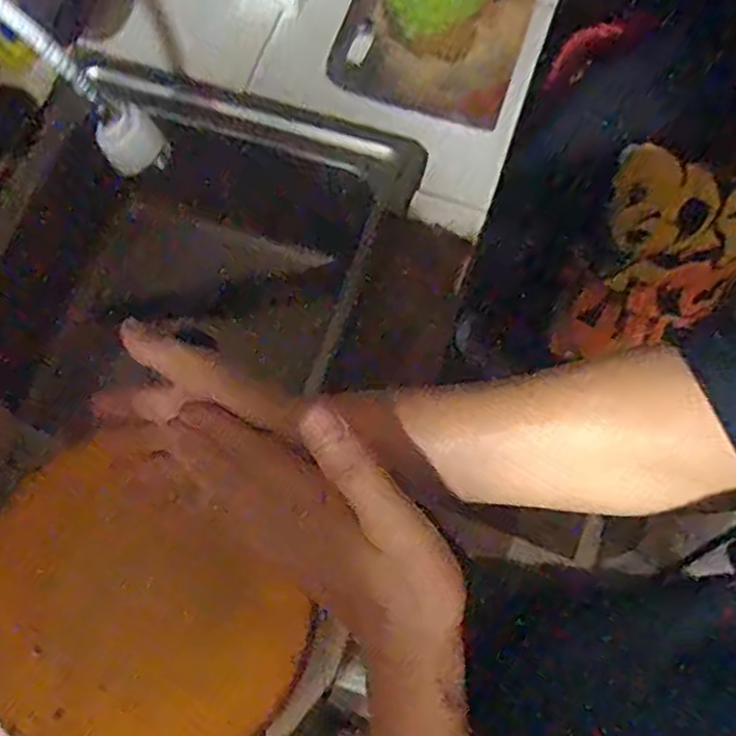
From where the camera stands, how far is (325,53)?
2.633ft

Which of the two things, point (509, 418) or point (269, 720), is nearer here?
point (509, 418)

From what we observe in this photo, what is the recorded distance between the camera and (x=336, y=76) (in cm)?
80.6

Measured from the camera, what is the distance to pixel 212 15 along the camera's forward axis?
0.950m

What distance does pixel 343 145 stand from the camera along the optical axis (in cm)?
78.0

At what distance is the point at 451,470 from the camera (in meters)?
0.346

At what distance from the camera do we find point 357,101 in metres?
0.797

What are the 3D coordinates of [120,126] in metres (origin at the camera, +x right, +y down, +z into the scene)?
(-0.203, -0.195, 0.559)

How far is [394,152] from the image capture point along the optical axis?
0.775m

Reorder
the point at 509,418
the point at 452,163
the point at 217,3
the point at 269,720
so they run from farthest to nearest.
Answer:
the point at 217,3, the point at 452,163, the point at 269,720, the point at 509,418

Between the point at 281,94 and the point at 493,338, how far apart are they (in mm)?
362

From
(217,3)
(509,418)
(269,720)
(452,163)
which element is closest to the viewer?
(509,418)

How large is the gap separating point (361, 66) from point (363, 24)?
41 mm

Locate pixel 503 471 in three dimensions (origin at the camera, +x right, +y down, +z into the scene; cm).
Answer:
(6.7, 5.3, 34.6)

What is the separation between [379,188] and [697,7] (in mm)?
348

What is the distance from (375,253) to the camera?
79.3 cm

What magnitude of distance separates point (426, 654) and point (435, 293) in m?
0.539

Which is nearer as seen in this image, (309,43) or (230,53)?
(309,43)

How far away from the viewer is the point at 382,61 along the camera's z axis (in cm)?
81.0

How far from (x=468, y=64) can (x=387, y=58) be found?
89 millimetres

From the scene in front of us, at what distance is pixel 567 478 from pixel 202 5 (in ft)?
2.799

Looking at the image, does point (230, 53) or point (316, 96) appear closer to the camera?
point (316, 96)

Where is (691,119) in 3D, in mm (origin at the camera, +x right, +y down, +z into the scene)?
(340, -259, 823)
